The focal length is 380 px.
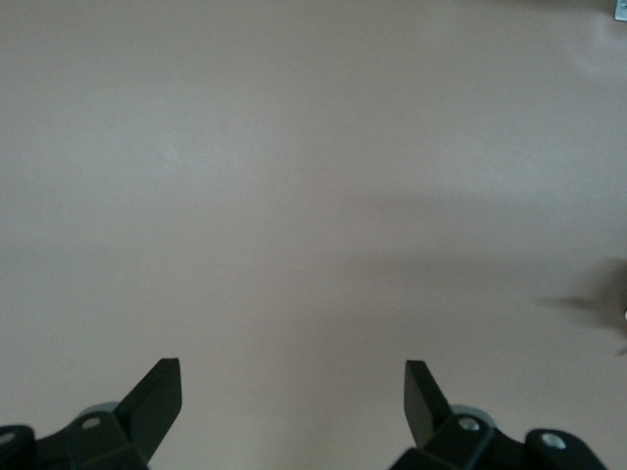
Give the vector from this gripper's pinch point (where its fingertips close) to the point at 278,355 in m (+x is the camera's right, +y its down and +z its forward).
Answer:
(-0.051, 0.126, 0.446)

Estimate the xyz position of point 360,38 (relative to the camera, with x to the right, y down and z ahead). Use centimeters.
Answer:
(6.2, -28.6, 53.9)

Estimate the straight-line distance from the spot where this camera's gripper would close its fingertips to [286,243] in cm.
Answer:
42.3

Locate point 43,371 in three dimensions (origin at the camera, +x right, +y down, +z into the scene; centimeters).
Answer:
(-43.8, 21.2, 60.3)

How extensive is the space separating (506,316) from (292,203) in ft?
1.283

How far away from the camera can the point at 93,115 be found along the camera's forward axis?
54.4cm

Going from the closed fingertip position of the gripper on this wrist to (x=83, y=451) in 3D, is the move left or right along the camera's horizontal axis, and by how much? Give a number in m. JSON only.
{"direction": "left", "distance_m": 0.048}

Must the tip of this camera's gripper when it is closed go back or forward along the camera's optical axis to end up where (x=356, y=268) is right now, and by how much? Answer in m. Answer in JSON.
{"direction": "forward", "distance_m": 0.427}

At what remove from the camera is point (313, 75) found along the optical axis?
0.545 meters

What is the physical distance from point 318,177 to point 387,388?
36.1cm

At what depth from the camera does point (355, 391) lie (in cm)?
62.4

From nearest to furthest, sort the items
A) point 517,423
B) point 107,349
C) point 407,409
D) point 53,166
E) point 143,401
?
point 143,401 < point 407,409 < point 53,166 < point 107,349 < point 517,423

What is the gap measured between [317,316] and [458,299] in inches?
8.86

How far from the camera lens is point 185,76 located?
1.771 ft

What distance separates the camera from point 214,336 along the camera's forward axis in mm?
602

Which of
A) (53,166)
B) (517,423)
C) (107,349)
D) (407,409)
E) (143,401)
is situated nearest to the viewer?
(143,401)

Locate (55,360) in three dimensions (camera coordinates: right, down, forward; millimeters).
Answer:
(-417, 194, 601)

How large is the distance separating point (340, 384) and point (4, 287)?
0.547m

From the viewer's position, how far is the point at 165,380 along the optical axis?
0.137 metres

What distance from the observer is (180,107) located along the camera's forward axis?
1.792 feet

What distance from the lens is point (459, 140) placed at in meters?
0.565

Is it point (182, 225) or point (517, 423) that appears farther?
point (517, 423)

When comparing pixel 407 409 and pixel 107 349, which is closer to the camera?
pixel 407 409

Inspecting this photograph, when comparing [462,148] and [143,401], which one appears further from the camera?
[462,148]

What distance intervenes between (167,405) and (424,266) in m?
0.508

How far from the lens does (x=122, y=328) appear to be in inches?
23.46

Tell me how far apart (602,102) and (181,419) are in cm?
82.5
